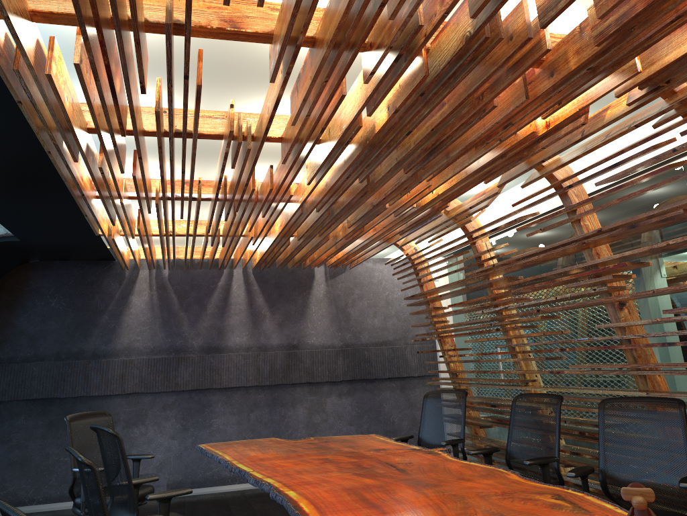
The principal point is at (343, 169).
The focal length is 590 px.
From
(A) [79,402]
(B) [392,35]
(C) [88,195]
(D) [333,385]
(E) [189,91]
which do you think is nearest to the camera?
(B) [392,35]

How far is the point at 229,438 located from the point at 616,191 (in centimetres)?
628

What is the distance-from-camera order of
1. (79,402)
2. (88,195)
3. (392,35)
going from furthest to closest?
(79,402), (88,195), (392,35)

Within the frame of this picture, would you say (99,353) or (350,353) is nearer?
(99,353)

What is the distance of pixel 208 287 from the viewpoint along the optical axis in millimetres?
8530

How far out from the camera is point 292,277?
8891 millimetres

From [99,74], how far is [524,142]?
8.96ft

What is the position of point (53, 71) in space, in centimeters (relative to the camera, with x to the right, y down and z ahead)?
(-140, -47, 284)

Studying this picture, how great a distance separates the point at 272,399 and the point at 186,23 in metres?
6.99

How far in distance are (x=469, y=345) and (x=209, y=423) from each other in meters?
3.83

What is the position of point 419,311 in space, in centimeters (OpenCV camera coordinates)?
(96, 179, 743)

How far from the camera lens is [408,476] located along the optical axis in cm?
388

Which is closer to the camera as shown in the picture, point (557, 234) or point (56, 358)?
point (557, 234)

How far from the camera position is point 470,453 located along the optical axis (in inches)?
188

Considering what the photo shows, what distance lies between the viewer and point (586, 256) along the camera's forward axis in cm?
464

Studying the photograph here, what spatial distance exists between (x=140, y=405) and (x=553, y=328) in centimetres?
539

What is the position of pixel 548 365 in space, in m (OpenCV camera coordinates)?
(2.38, 2.26, 6.82)

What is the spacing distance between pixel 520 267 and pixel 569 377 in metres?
1.95

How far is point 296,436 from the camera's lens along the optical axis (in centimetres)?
821

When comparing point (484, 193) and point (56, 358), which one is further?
point (56, 358)

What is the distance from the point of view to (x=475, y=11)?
8.10 ft

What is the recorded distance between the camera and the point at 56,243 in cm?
691

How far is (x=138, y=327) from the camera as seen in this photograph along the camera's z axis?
8.12 m
